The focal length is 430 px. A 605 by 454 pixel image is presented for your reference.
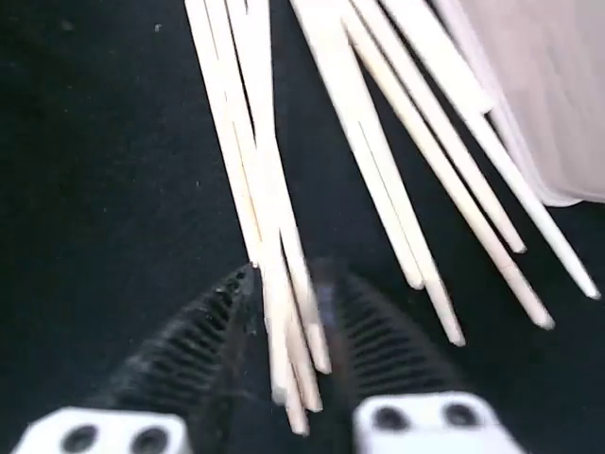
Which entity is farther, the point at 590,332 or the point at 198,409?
the point at 590,332

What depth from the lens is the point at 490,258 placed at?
164 millimetres

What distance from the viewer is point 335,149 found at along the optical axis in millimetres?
152

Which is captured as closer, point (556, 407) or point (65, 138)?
point (65, 138)

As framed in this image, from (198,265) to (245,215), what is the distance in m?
0.024

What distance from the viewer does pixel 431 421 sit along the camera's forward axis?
7.5cm

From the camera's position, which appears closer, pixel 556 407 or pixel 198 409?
pixel 198 409

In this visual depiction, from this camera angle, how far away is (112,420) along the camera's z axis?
0.074 metres

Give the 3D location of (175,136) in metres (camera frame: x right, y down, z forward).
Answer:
(-0.041, -0.028, 0.145)

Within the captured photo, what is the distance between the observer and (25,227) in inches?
5.66

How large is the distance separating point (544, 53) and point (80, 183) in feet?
0.480

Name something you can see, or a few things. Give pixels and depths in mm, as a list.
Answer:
- basket wall [548,84]: 124 mm

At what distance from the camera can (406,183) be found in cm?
15.7

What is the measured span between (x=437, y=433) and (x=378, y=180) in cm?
9.7

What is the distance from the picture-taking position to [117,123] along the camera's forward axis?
14.2 centimetres

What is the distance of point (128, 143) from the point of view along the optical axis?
143mm

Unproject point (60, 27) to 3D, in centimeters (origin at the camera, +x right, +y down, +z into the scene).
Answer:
(-7.5, -6.1, 13.6)

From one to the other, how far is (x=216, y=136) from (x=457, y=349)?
0.122 meters
